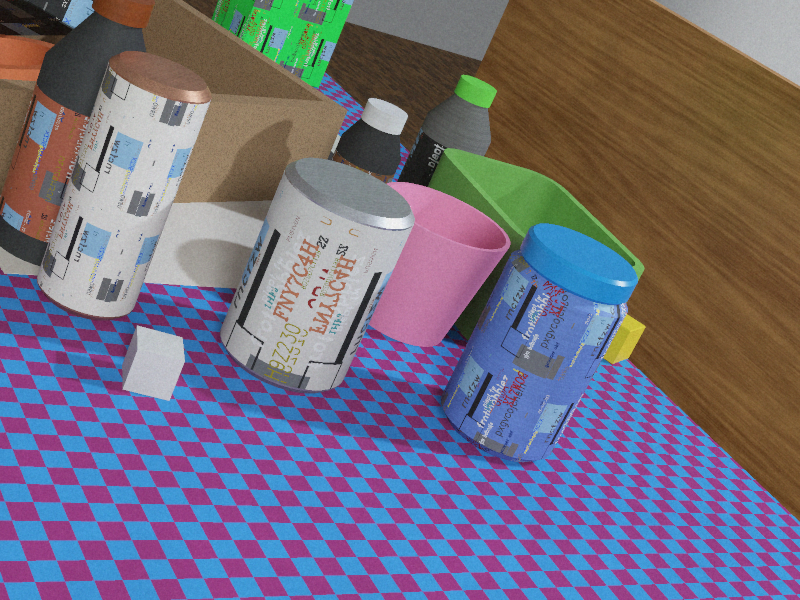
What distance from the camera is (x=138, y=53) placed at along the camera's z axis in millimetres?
646

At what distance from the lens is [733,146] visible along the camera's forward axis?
3.947 feet

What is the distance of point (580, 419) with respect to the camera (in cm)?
81.1

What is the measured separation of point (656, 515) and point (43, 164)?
0.39 metres

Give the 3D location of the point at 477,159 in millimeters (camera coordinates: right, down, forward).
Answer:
(57, -104, 945)

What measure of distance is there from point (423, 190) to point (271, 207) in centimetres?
18.4

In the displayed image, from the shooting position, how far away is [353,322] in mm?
678

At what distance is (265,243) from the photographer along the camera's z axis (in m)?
0.67

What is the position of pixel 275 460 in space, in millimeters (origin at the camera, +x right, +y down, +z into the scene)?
(-61, 78, 621)

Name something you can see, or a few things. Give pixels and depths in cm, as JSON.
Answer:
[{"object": "block", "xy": [153, 363], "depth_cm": 61.8}, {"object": "jar", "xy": [538, 343], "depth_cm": 68.5}]

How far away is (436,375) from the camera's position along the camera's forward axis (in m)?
0.78

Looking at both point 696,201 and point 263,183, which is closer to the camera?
point 263,183

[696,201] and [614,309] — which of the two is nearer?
[614,309]

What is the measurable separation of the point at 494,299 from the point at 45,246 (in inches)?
9.71

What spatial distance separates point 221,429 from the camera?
626 mm

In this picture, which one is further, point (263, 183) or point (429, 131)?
point (429, 131)

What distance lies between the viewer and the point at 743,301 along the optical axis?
3.852 ft

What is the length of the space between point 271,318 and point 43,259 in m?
0.12
